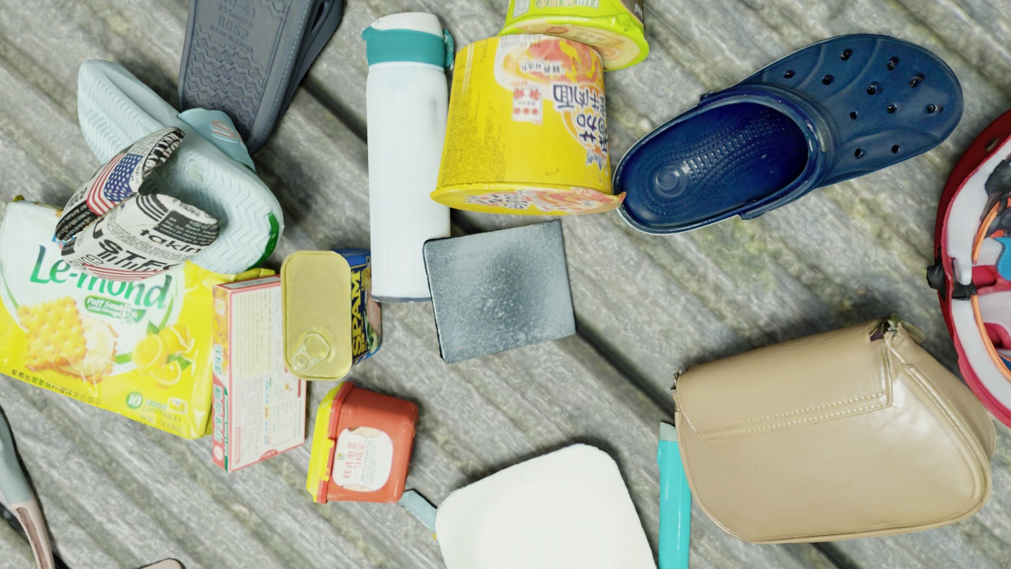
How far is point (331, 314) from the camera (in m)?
0.567
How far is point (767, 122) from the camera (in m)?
0.477
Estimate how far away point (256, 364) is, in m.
0.592
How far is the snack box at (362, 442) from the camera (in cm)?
61.0
